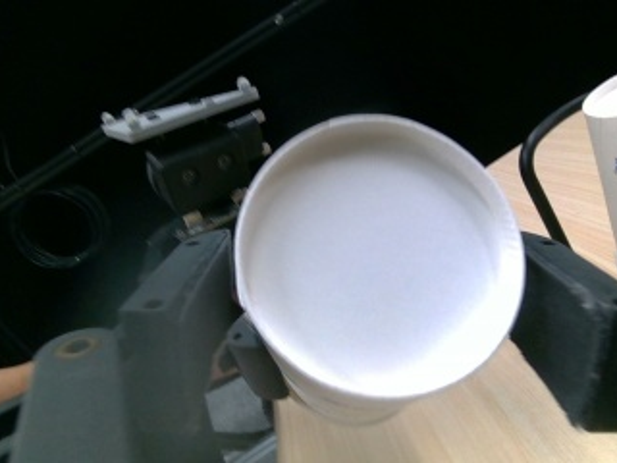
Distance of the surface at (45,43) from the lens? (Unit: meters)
Roughly 0.959 m from the viewpoint.
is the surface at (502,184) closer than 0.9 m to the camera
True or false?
True
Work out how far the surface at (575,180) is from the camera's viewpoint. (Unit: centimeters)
37.6 cm.
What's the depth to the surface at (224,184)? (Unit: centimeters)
Estimated at 21.3 cm.
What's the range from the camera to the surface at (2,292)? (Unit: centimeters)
110.7 cm or so.
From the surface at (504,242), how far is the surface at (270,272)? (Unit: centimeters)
About 4.5 cm.
